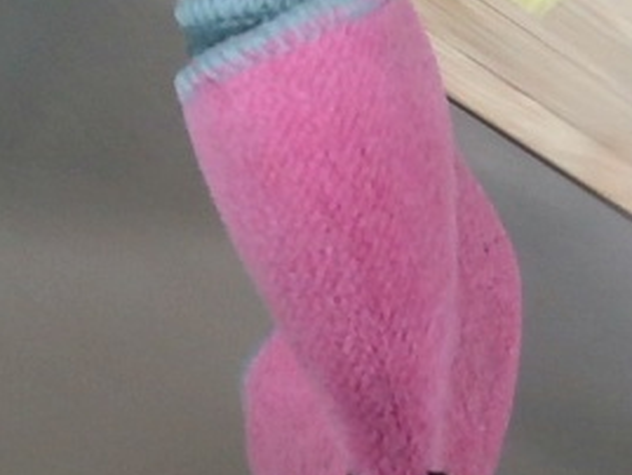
Question: Give the pixel coordinates of the cloth.
Answer: (365, 252)

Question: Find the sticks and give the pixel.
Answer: I can't tell, because I don't see any sticks.

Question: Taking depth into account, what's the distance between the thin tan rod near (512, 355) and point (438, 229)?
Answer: I can't answer that: there isn't a thin tan rod in the photo.

